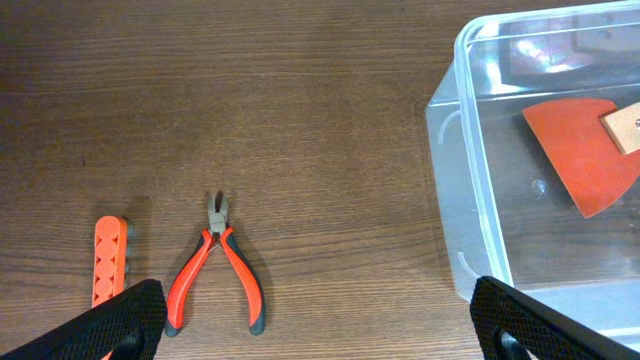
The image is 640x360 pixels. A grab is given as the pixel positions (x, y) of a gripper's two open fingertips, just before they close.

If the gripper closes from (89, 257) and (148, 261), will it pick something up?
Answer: Yes

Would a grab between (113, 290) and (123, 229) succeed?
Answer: No

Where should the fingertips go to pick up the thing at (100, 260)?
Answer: [[109, 312], [126, 203]]

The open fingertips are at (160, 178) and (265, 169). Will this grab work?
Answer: No

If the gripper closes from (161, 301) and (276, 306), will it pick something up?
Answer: Yes

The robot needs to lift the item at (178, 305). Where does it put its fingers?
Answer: [[163, 289], [270, 275]]

